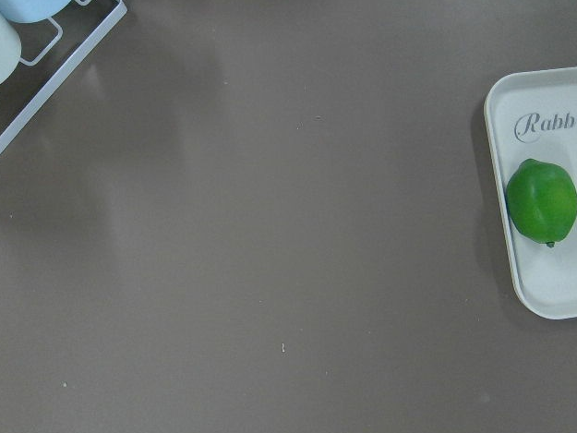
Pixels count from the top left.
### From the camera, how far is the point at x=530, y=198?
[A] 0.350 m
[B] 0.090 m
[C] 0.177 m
A

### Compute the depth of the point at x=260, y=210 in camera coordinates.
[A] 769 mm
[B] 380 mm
B

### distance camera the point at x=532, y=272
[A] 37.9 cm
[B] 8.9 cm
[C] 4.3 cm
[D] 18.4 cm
A

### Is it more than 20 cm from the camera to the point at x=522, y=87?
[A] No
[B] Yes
B

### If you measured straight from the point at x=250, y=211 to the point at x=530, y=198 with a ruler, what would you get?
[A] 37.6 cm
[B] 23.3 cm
B

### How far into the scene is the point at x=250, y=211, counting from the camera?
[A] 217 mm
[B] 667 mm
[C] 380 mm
C

